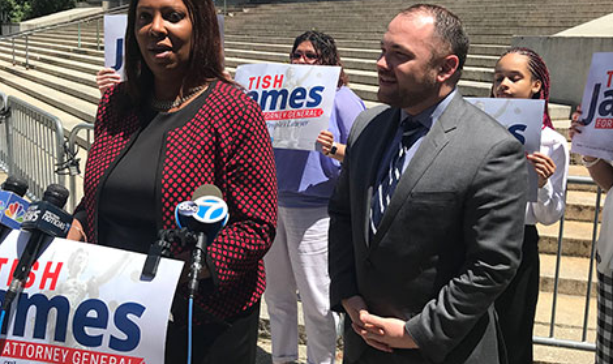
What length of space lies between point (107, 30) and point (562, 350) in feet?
12.0

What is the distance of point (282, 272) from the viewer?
3.95 metres

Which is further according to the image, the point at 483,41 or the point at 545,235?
the point at 483,41

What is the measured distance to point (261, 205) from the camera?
216cm

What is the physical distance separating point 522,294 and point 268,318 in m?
2.11

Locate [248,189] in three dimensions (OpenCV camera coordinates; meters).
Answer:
(-0.19, 0.03, 2.14)

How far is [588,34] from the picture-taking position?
25.7 ft

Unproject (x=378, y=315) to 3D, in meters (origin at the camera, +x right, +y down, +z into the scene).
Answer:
(0.25, 0.45, 2.21)

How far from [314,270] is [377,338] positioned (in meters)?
1.66

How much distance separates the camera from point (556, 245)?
5.31m

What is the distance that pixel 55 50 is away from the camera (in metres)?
23.7

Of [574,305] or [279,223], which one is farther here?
[574,305]

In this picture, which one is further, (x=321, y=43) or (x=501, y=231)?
(x=321, y=43)

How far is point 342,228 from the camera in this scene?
7.98 ft

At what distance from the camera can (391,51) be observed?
206cm

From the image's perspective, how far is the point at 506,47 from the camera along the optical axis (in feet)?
37.0

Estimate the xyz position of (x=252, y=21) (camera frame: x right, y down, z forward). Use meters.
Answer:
(-1.75, -5.19, 20.97)

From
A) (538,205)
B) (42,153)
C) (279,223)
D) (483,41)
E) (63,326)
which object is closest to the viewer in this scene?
(63,326)

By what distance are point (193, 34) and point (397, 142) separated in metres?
0.78

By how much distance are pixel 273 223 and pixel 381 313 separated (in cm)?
48

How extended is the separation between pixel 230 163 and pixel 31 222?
635mm

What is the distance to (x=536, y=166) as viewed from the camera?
288cm

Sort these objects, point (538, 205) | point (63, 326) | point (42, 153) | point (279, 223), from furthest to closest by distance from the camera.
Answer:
point (42, 153), point (279, 223), point (538, 205), point (63, 326)
